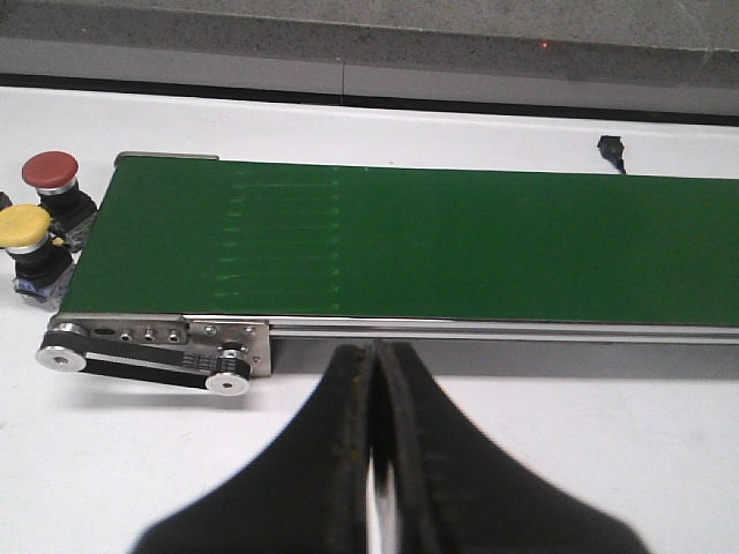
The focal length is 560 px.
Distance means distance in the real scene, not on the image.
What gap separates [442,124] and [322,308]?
0.334 m

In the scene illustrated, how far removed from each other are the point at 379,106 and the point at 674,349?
0.382 metres

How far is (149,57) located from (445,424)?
603mm

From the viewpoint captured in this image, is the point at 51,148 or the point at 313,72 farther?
the point at 313,72

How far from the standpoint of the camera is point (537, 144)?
2.015 feet

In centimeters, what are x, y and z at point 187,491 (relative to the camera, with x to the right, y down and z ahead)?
(-11.3, 14.8, 35.2)

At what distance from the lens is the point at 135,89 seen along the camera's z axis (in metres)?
0.617

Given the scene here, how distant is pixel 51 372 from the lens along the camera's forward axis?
0.395 metres

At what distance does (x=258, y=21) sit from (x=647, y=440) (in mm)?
492

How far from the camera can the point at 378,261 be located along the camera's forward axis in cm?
39.6

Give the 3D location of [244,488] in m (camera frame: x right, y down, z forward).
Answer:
(-0.015, 0.028, 0.067)

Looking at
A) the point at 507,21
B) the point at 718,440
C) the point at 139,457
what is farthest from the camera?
the point at 507,21

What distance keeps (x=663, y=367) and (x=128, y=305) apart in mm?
391

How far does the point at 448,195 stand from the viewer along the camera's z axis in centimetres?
44.7

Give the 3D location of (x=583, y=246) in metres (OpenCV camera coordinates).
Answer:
(0.158, -0.004, 0.421)

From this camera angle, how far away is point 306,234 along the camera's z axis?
40.7 cm

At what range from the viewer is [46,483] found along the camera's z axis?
0.348 meters

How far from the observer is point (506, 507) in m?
0.064

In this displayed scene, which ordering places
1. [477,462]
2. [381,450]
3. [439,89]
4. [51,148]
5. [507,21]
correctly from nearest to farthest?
[477,462] < [381,450] < [51,148] < [507,21] < [439,89]

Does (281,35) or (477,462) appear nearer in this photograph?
(477,462)

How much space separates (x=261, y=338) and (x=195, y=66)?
36.1 cm

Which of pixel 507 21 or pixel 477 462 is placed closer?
pixel 477 462

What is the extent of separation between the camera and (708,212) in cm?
45.8
